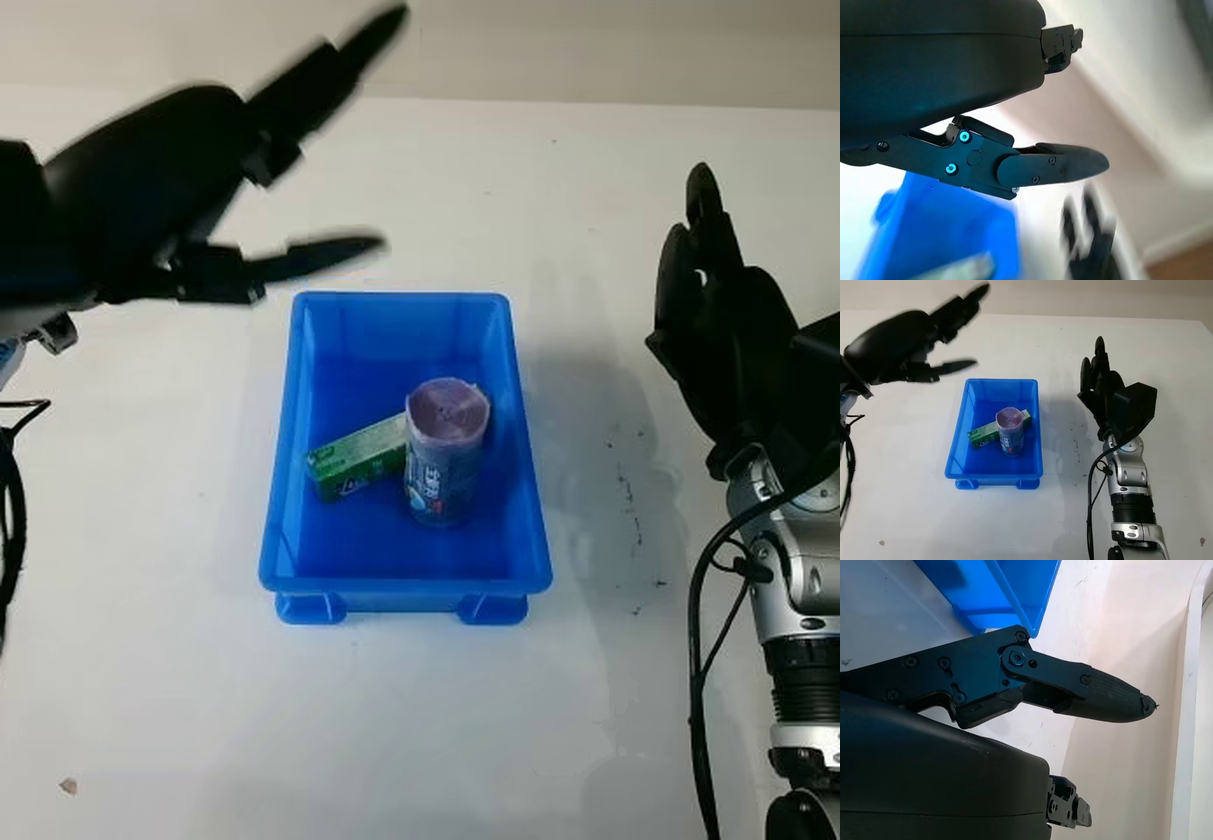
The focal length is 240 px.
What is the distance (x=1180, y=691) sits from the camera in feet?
1.779

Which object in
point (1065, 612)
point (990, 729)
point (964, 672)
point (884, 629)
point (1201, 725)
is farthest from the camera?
point (1201, 725)

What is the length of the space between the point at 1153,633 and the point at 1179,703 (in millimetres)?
213

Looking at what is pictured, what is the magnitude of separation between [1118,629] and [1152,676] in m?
0.164

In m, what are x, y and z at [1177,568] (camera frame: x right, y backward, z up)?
(0.398, -0.608, 0.346)

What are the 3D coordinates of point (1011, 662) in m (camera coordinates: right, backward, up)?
(-0.005, -0.084, 0.013)

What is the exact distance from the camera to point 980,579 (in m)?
0.175

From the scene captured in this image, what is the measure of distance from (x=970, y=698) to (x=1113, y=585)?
725mm

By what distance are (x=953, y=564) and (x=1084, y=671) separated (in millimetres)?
141

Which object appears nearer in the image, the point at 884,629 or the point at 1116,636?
the point at 884,629

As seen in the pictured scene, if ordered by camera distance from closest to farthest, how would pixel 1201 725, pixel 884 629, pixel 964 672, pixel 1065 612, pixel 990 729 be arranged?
1. pixel 964 672
2. pixel 884 629
3. pixel 990 729
4. pixel 1065 612
5. pixel 1201 725

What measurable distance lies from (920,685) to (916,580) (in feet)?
0.514

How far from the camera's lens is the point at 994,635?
0.088 m

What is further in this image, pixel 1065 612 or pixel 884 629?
pixel 1065 612

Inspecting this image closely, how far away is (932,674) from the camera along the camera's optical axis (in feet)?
0.253

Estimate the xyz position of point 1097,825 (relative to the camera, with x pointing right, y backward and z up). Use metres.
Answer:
(0.201, -0.660, -0.353)

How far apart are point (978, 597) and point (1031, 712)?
223 millimetres

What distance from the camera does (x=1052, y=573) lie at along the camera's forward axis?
0.208 m

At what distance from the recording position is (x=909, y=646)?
195mm

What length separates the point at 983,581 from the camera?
17.6cm

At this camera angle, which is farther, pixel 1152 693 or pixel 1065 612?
pixel 1152 693

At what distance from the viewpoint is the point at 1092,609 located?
55.2 cm

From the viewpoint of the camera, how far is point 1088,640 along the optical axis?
55.9cm
